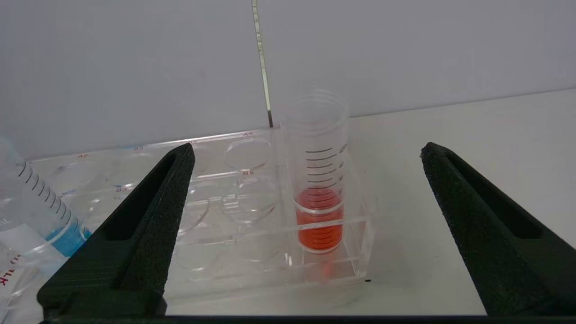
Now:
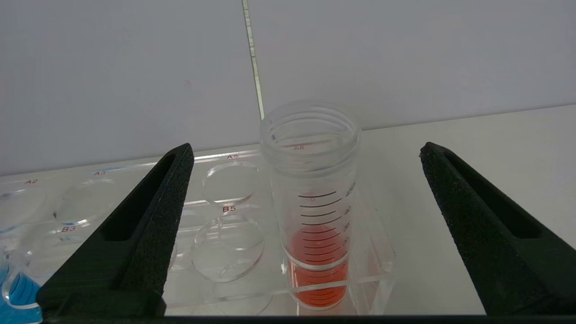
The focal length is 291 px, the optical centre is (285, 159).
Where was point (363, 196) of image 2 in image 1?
[358, 162]
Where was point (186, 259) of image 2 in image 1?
[215, 212]
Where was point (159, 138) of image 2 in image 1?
[182, 120]
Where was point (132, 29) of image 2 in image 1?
[161, 27]
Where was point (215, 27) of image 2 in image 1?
[230, 24]
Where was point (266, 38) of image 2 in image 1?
[272, 31]
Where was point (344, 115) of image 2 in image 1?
[341, 96]
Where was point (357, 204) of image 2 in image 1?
[352, 168]
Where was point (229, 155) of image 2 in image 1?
[245, 132]
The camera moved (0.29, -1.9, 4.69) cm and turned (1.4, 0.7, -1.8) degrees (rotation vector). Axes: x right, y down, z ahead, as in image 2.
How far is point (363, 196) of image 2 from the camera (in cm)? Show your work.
In image 1: (358, 162)
Lens distortion: small
With the camera's turn undone = (358, 162) rotated by (-1.4, -0.7, 1.8) degrees = (354, 171)
Disparity in y = 171 - 196 = -25 px
Pixels from centre = 171 - 159 = 12 px
Depth = (focal length * move down - pixels from centre * move ahead) / disparity = (291 * (-1.9) - 12 * 4.69) / (-25) = (-552.9 - 56.28) / (-25) = -609.18 / (-25) = 24.4 cm
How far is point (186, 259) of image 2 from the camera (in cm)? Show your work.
In image 1: (215, 212)
Lens distortion: small
With the camera's turn undone = (215, 212) rotated by (-1.4, -0.7, 1.8) degrees = (209, 217)
Disparity in y = 217 - 259 = -42 px
Pixels from centre = 217 - 159 = 58 px
Depth = (focal length * move down - pixels from centre * move ahead) / disparity = (291 * (-1.9) - 58 * 4.69) / (-42) = (-552.9 - 272.02) / (-42) = -824.92 / (-42) = 19.6 cm
